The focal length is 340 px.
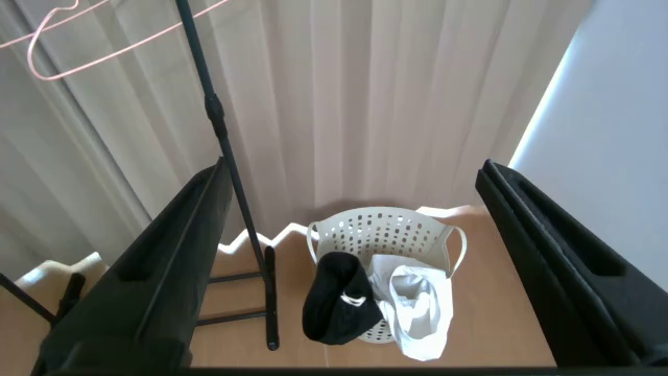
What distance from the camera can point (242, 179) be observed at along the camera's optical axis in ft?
3.852

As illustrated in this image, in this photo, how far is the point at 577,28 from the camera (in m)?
0.975

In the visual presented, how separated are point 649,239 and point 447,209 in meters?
0.731

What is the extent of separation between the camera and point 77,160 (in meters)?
1.030

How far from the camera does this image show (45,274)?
1.345 metres

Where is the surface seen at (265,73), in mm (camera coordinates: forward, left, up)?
(951, 189, 320)

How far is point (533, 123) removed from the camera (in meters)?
1.217

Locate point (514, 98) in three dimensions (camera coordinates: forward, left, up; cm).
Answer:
(112.3, -60.0, 29.6)

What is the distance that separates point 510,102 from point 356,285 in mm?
797

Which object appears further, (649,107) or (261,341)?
(261,341)

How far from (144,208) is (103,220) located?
18.4 cm

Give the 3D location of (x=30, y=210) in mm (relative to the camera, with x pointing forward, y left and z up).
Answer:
(1108, 999, -75)

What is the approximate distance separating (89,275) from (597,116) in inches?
73.21

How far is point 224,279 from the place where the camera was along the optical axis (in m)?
1.324

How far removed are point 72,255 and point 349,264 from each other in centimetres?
111.1

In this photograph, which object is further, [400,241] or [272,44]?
[400,241]

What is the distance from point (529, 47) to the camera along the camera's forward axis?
3.245ft

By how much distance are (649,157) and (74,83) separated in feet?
4.733

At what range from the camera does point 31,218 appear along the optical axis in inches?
44.60

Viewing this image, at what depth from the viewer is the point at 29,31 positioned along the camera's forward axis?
74.4cm
